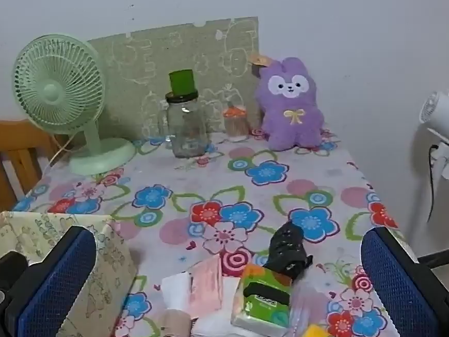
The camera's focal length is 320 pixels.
Would a 28 cm slot accommodate the purple plush at <287, 91> widthwise?
A) Yes
B) No

A

Could you tell me how far apart the pink packet at <206, 277> and the purple plush at <287, 91> really are?
A) 16.1 cm
B) 26.8 cm
C) 44.7 cm
D) 9.6 cm

C

Checking: how far is the pink packet at <206, 277> from my camera right now?
A) 12.1 cm
B) 20.3 cm
C) 34.3 cm

C

